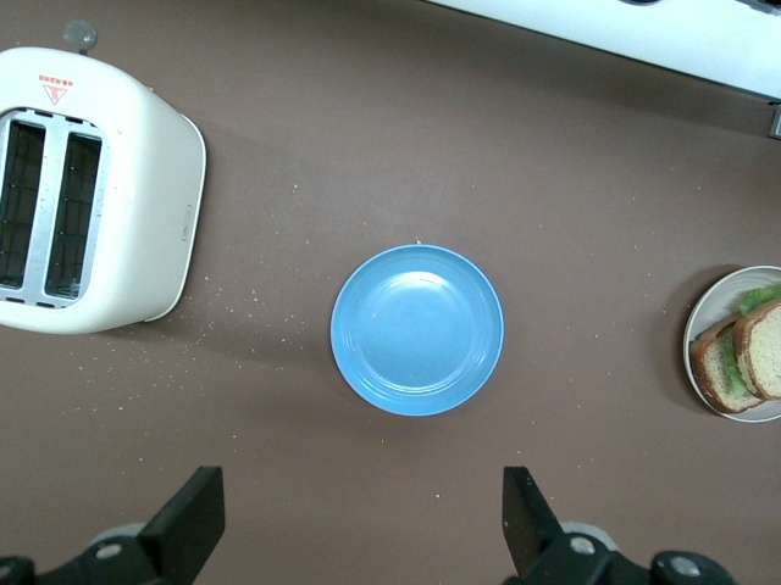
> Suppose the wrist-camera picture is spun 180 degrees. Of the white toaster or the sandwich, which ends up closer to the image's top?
the sandwich
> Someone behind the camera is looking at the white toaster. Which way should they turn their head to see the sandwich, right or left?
right
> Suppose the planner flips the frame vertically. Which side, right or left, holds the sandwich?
right
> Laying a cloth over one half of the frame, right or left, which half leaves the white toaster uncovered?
right
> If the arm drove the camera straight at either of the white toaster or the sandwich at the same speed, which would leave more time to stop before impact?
the sandwich
